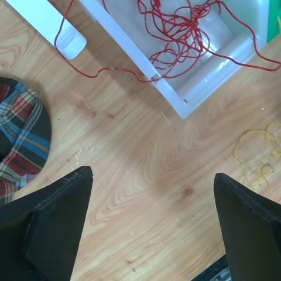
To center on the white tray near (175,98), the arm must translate right.
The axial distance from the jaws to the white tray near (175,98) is 104 mm.
